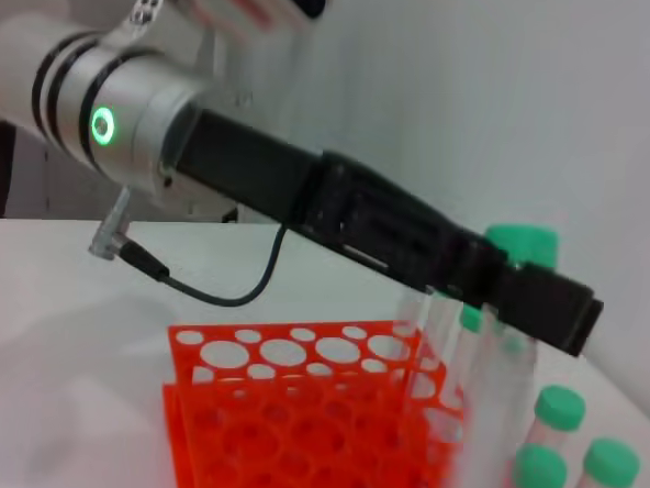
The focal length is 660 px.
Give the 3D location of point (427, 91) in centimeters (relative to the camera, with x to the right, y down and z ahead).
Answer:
(12.4, -18.4, 80.7)

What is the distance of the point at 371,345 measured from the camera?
475 mm

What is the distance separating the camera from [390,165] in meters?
0.888

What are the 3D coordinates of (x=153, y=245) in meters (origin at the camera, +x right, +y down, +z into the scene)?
(-0.154, 0.002, 0.597)

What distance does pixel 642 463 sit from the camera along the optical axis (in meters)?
0.461

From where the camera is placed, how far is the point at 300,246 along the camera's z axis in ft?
2.129

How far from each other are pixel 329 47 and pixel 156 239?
1.840 feet

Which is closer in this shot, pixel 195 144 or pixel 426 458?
pixel 195 144

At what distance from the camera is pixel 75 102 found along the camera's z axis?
256 millimetres

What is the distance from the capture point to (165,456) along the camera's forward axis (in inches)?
15.03

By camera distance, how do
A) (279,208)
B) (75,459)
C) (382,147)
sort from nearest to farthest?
(279,208)
(75,459)
(382,147)

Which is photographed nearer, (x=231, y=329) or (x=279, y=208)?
(x=279, y=208)

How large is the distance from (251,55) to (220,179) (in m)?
1.218

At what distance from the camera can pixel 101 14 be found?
142.1 centimetres

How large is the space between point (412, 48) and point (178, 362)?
58.2 cm

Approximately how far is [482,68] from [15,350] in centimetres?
52.5

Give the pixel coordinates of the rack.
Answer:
[291, 427]

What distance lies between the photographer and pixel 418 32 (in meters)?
0.822
